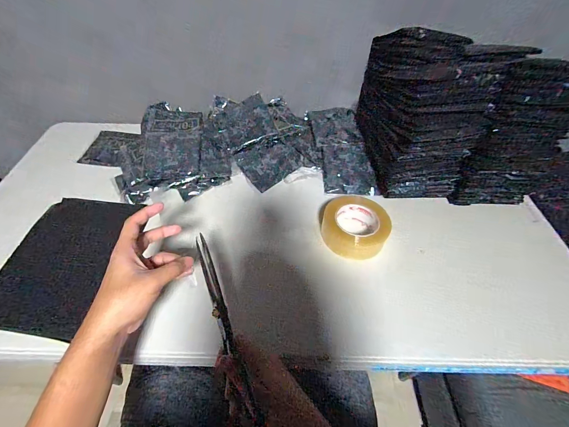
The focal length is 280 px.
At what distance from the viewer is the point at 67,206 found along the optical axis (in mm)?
555

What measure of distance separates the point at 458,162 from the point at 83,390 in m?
0.654

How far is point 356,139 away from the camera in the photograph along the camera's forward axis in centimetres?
68.4

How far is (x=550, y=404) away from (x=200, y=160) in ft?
3.462

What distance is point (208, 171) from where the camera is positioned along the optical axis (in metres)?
0.612

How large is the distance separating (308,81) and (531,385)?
96.7 centimetres

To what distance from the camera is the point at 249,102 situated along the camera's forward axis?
682 millimetres

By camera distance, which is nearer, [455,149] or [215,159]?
[455,149]

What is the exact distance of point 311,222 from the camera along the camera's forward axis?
0.593 meters

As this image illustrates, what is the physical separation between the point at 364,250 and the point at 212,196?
345 mm

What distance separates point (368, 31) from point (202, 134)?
1.472ft

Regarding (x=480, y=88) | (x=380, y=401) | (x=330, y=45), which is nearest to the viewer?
(x=480, y=88)

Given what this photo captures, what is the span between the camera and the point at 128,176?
0.609 meters

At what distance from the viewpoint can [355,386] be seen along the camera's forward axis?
563 mm

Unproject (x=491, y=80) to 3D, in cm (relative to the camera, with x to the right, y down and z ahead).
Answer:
(32.0, -20.7, 44.3)

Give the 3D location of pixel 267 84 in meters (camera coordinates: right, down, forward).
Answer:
(-0.048, -0.338, 0.713)

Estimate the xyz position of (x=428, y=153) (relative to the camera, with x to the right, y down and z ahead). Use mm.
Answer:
(264, -112, 525)

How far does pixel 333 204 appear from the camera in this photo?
0.526 metres

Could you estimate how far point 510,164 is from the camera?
0.536m

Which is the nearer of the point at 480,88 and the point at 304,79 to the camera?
the point at 480,88

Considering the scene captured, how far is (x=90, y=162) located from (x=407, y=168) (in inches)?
28.57

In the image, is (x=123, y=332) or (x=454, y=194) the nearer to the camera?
(x=123, y=332)

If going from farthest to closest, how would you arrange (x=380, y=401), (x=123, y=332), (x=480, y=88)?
(x=380, y=401) → (x=480, y=88) → (x=123, y=332)
